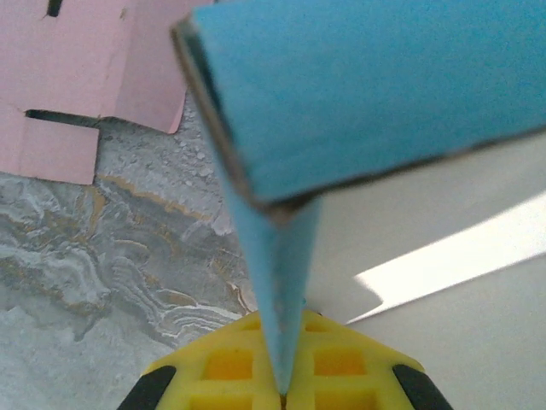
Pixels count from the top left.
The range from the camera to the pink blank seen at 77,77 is 13.5 centimetres.
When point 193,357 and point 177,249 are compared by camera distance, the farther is point 177,249.
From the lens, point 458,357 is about 15.7 centimetres away.
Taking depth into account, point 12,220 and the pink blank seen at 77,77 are 6.7 centimetres apart.
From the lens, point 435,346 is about 15.7 centimetres away.
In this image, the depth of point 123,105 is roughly 13.6 centimetres.
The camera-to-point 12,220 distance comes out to 14.1 centimetres.
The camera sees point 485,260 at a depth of 15.8 centimetres.
